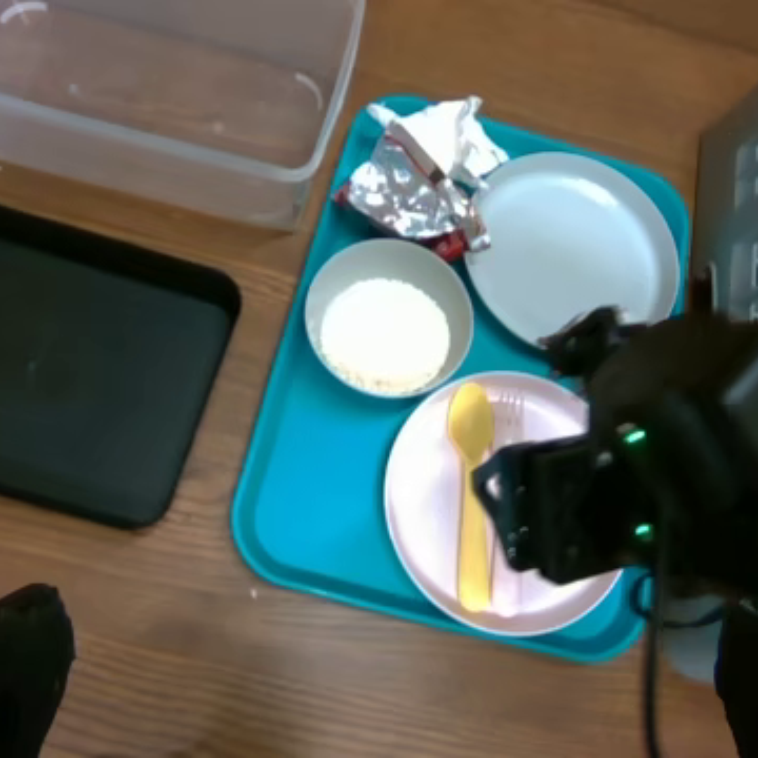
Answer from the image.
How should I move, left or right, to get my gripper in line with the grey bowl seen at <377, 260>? Left.
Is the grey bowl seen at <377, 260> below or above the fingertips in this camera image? Above.
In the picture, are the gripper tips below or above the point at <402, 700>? Above.
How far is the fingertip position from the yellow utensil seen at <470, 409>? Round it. 42 cm.
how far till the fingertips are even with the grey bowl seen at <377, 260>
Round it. 43 cm.
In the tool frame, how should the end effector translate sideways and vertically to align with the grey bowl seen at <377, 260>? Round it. Left by 1 cm and down by 7 cm.
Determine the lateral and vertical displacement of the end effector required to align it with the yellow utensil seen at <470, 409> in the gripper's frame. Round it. Right by 6 cm and down by 17 cm.
